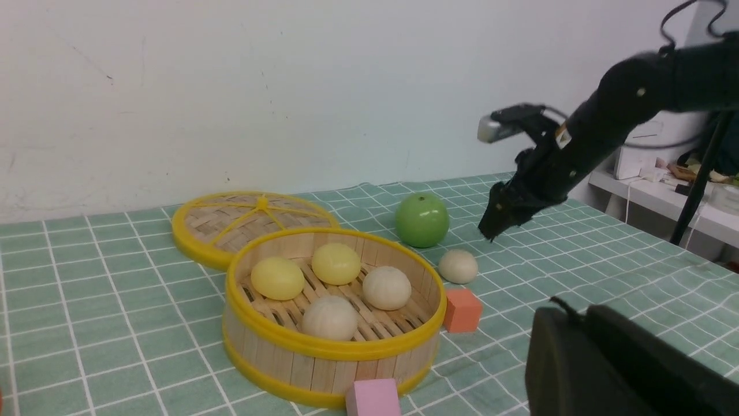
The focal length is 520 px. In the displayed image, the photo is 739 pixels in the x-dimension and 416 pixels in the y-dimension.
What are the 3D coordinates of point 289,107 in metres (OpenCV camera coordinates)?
(-0.127, -0.164, 0.802)

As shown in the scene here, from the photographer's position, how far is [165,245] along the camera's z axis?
64.6 centimetres

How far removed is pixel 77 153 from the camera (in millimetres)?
663

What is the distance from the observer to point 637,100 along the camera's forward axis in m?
0.479

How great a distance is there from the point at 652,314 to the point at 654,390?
67.0 centimetres

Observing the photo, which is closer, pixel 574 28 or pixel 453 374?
pixel 453 374

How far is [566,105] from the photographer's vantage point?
46.35 inches

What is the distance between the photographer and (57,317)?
49.2 centimetres

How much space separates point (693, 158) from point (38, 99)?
1548 millimetres

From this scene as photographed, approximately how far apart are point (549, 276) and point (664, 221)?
2.441 ft

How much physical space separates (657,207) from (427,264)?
2.942 ft

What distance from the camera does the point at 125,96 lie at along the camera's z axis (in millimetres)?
669

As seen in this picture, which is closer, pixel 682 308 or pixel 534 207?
pixel 534 207

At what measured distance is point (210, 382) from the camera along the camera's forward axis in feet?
1.477

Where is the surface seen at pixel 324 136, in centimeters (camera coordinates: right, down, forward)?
(-7.9, -12.9, 85.8)

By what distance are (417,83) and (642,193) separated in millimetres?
690

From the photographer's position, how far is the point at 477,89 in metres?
1.006

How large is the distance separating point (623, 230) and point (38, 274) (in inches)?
35.54

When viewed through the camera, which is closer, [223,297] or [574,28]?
[223,297]

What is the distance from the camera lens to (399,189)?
96.8 cm

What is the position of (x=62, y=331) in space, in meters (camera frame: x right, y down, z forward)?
(-0.281, 0.106, 0.475)

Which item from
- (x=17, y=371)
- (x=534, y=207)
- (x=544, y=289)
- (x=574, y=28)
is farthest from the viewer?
(x=574, y=28)

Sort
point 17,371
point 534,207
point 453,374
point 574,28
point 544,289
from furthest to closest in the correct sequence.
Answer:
point 574,28 → point 544,289 → point 534,207 → point 453,374 → point 17,371
